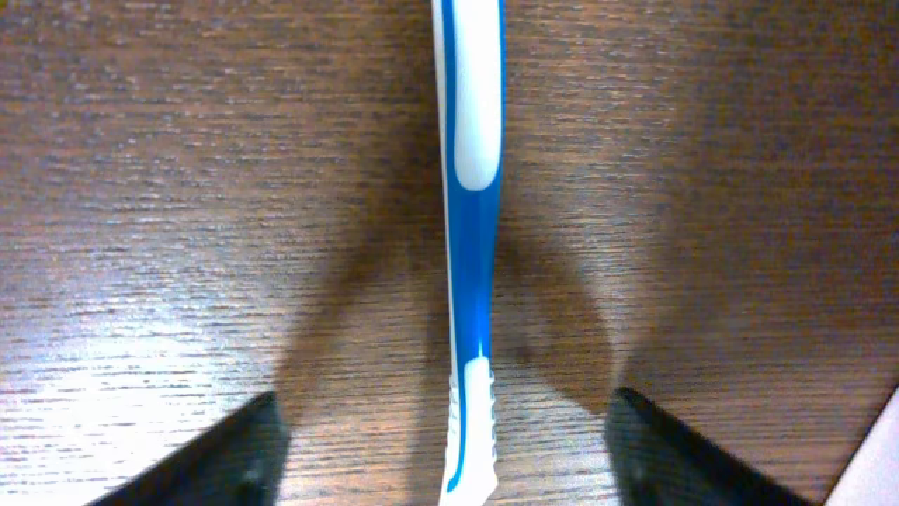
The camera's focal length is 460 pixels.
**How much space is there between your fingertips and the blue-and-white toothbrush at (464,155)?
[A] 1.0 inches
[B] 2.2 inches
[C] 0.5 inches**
B

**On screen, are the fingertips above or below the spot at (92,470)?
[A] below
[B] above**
B

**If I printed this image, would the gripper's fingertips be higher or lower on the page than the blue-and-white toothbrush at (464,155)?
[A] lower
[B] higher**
A

